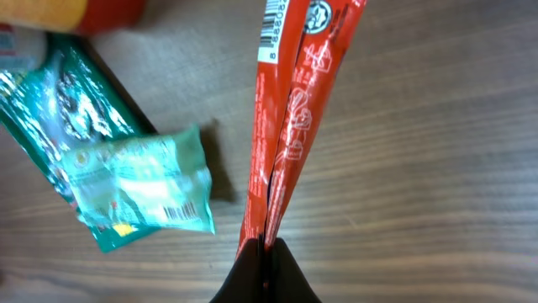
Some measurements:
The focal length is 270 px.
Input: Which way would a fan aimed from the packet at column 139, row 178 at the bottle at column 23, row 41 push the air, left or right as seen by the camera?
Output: left
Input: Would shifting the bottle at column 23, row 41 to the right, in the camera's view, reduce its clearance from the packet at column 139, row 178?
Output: yes
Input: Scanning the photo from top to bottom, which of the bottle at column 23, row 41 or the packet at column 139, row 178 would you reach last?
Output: the packet
